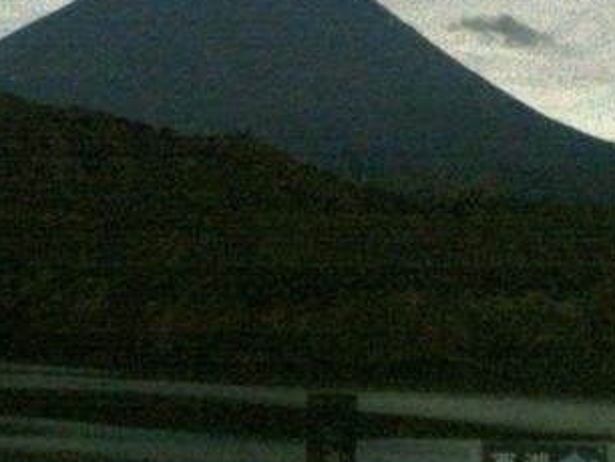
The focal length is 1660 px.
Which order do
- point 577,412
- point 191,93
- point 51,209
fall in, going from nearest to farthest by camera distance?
point 577,412
point 51,209
point 191,93

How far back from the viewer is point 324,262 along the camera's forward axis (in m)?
41.6

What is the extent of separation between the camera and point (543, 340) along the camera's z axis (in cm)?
3799

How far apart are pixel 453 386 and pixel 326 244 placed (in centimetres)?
563

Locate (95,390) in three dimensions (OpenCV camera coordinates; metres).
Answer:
(-4.84, 3.65, 38.92)

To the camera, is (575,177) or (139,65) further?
(139,65)

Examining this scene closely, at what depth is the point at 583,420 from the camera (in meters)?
36.1

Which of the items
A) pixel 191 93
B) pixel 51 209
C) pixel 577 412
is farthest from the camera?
pixel 191 93

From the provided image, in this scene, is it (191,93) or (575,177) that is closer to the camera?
(575,177)

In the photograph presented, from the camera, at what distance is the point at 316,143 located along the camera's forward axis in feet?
198

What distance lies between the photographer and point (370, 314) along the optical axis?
40726mm

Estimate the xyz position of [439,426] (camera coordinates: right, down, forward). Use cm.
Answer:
(296, 440, 3759)

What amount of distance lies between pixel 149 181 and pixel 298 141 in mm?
18371

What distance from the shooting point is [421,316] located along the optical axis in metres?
39.2

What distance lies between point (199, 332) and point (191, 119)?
28.9 metres

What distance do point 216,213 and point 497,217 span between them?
7511 mm

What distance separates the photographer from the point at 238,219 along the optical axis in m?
42.9

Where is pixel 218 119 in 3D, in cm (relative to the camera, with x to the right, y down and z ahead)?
(-361, -452, 6756)

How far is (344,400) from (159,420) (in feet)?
48.4

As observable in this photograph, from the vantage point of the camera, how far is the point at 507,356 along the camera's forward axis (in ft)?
126

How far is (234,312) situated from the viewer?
4170 cm

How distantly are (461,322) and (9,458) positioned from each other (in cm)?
1066

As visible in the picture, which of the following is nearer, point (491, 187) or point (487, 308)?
point (487, 308)
